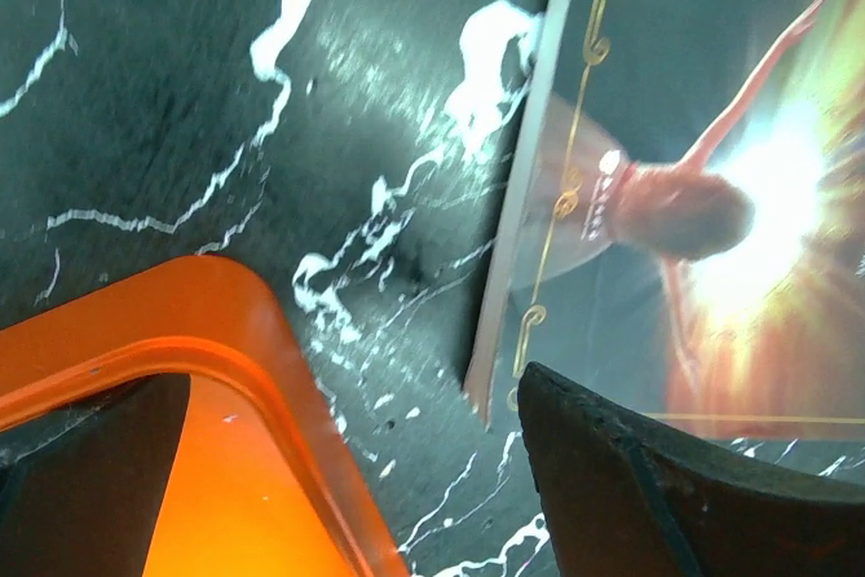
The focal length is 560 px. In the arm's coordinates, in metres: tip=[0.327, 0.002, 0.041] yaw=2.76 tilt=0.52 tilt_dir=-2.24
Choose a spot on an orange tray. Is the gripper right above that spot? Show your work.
Orange tray: pixel (190, 317)
Going straight down, the gripper lands at: (336, 331)
Gap right in the image: about -0.037 m
Gap up in the image: about 0.021 m
Image right, in the arm's axes = (cos(yaw), sin(yaw)) = (cos(2.76), sin(2.76)) = (-0.928, 0.372)
Image up, in the arm's axes = (-sin(yaw), cos(yaw)) = (-0.372, -0.928)
Move = gap right * image right + gap up * image up = -0.037 * (-0.928, 0.372) + 0.021 * (-0.372, -0.928) = (0.027, -0.033) m
Goal = tip + move = (0.327, 0.002) + (0.027, -0.033) = (0.354, -0.031) m
Distance to move = sqrt(0.027^2 + (-0.033)^2) = 0.043 m
Lined up (within 0.02 m)? 0.043 >= 0.02, so no
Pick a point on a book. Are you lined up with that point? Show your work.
Book: pixel (700, 283)
Going straight down, the gripper lands at: (336, 331)
Gap right in the image: about 0.110 m
Gap up in the image: about 0.015 m
Image right, in the arm's axes = (cos(yaw), sin(yaw)) = (cos(2.76), sin(2.76)) = (-0.928, 0.372)
Image up, in the arm's axes = (-sin(yaw), cos(yaw)) = (-0.372, -0.928)
Move = gap right * image right + gap up * image up = 0.110 * (-0.928, 0.372) + 0.015 * (-0.372, -0.928) = (-0.108, 0.027) m
Goal = tip + move = (0.327, 0.002) + (-0.108, 0.027) = (0.219, 0.029) m
Distance to move = sqrt((-0.108)^2 + 0.027^2) = 0.111 m
Lined up (within 0.02 m)? 0.111 >= 0.02, so no
